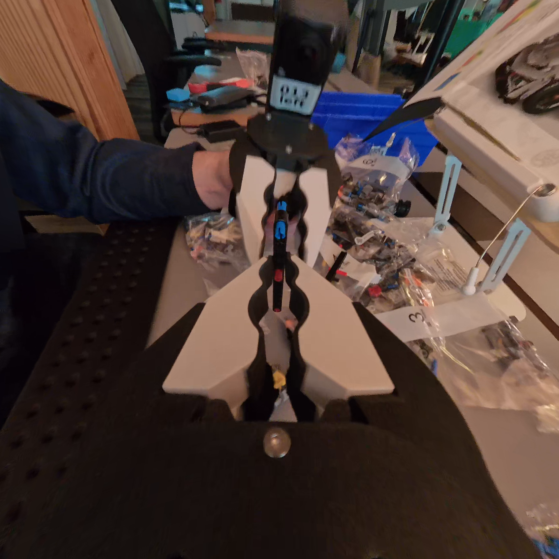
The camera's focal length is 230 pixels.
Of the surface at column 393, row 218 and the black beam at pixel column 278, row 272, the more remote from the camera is the surface at column 393, row 218.
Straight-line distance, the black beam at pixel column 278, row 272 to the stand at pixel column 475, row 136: 10.6 inches.
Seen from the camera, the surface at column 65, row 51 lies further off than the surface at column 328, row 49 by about 12.6 inches.
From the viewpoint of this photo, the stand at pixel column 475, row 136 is 9.5 inches away.
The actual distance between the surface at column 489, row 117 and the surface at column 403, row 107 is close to 9.3 inches.
